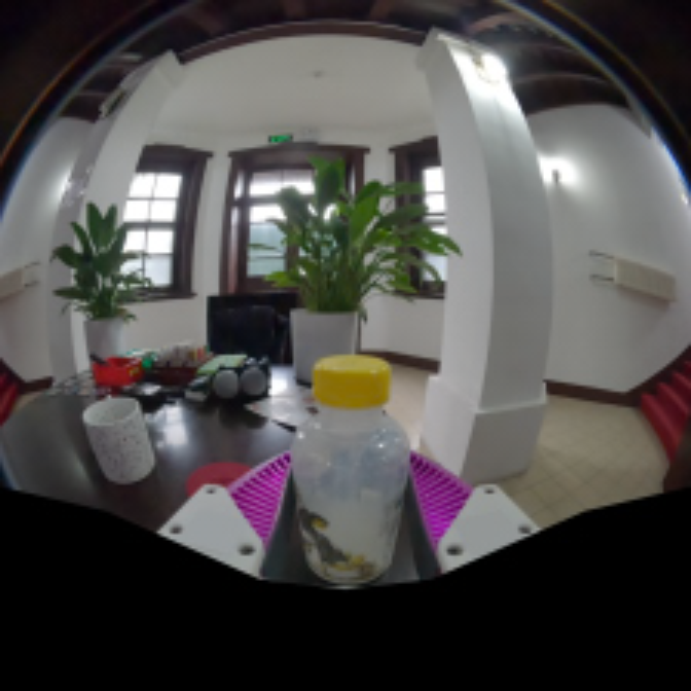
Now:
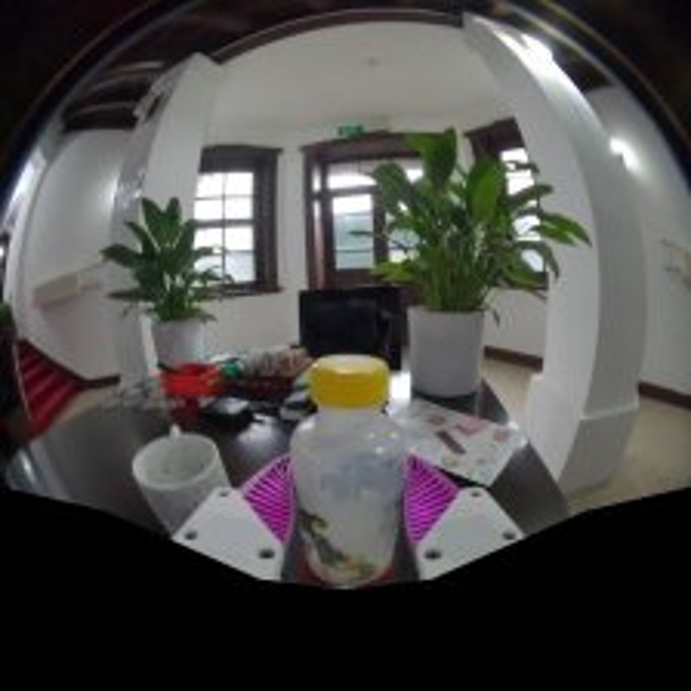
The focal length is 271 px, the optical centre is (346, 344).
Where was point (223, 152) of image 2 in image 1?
[158, 152]
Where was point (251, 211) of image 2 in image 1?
[175, 214]
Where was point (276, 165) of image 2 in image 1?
[204, 168]
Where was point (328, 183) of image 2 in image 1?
[250, 190]
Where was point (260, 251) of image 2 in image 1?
[178, 255]
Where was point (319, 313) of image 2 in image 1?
[224, 316]
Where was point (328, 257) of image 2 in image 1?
[241, 264]
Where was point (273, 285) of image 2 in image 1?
[187, 289]
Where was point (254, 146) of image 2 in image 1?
[188, 149]
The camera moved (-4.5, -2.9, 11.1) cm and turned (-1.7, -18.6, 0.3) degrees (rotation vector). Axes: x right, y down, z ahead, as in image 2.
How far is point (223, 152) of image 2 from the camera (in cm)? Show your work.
Same point in image 1: (158, 152)
Lens distortion: too large to triangulate
Depth ≈ 256.3 cm
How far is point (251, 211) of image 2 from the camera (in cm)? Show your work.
Same point in image 1: (175, 214)
Lens distortion: too large to triangulate
Depth ≈ 322.3 cm
